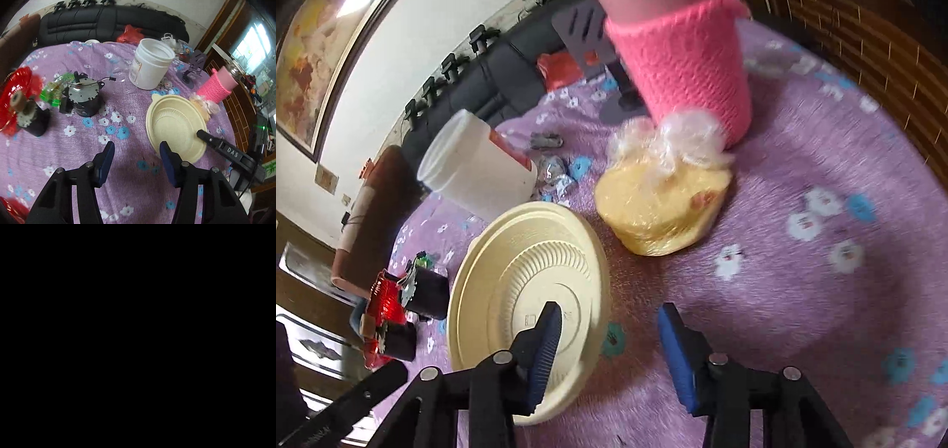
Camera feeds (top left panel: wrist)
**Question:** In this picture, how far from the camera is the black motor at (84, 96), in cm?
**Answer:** 15.7

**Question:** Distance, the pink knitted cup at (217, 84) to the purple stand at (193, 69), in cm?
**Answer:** 10.3

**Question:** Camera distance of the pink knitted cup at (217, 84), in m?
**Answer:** 0.221

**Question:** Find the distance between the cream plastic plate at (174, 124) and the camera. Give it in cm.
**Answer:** 23.3

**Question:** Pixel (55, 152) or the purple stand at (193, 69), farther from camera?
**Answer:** purple stand at (193, 69)

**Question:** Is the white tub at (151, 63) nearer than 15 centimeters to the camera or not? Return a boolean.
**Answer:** False

